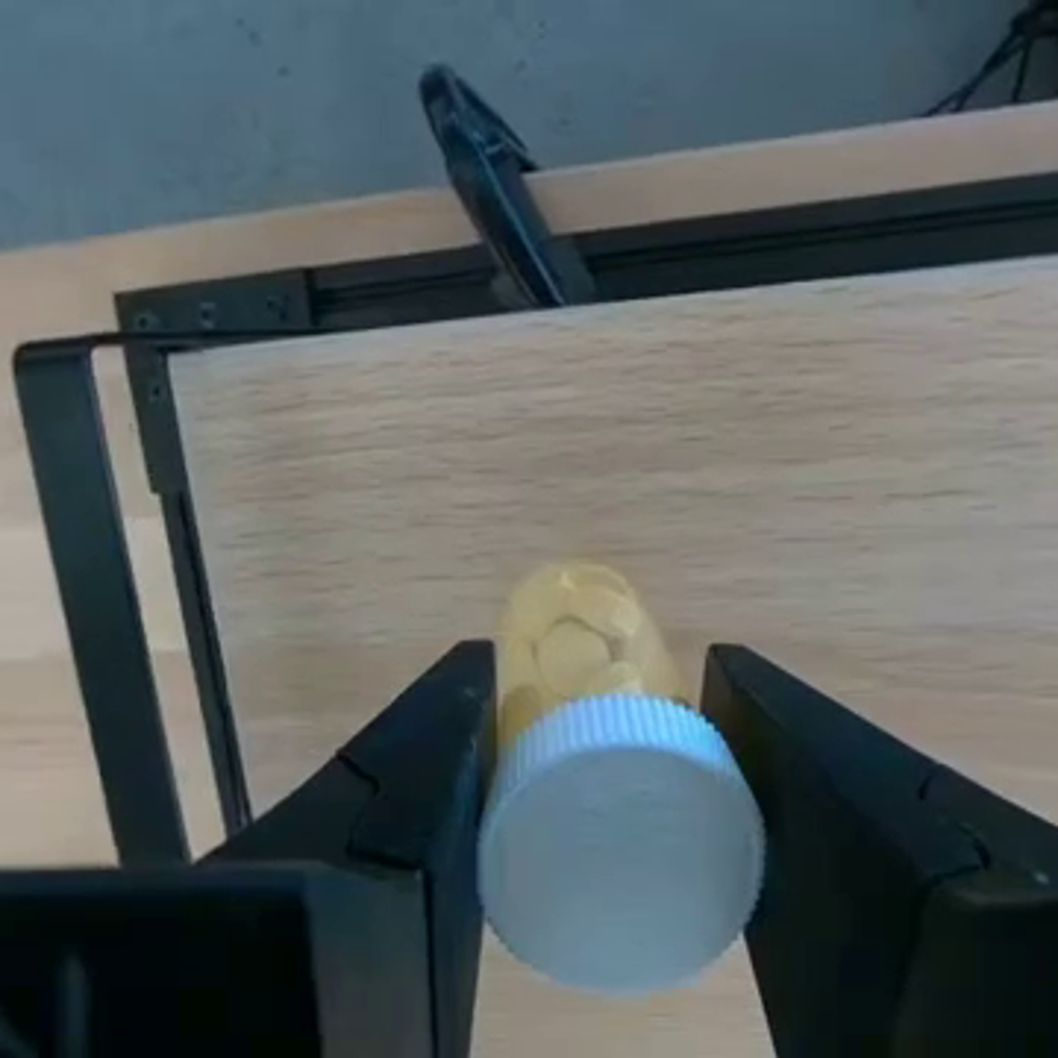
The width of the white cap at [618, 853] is 2.3 cm.
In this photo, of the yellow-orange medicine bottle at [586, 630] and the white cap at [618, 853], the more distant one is the yellow-orange medicine bottle.
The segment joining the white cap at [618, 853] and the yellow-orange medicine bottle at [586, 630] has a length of 3.9 cm.
